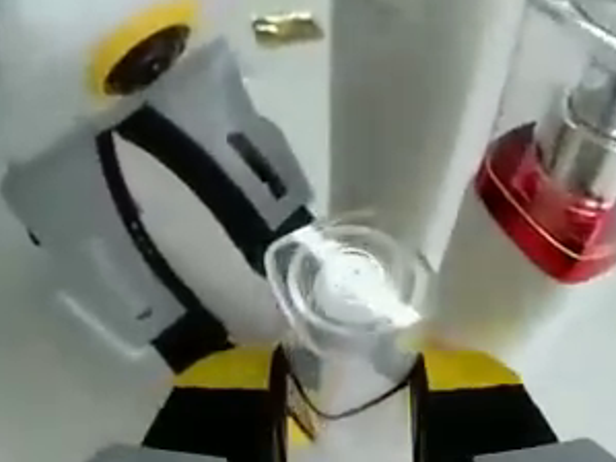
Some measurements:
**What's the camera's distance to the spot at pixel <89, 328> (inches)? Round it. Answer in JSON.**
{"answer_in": 8}

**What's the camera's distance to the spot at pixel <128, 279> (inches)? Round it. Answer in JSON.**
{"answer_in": 5}

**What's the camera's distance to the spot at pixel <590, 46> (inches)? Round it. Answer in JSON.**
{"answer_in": 2}

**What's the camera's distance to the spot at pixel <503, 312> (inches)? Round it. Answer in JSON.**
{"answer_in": 4}

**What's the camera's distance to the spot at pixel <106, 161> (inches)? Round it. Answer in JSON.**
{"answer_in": 5}

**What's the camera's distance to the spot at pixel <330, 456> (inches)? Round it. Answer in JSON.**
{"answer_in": 7}

